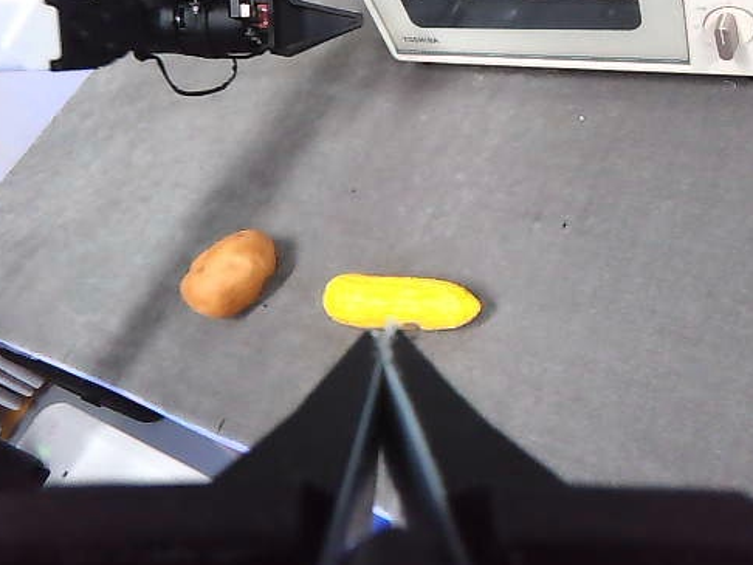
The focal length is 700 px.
[request] In this image, is the vegetable at (223, 284) narrower than 100 mm? Answer yes or no.
[reply] Yes.
[request] Tell me the distance between the camera and the vegetable at (223, 284).
[reply] 617 mm.
[request] Please, the length of the vegetable at (223, 284)?
[reply] 92 mm.
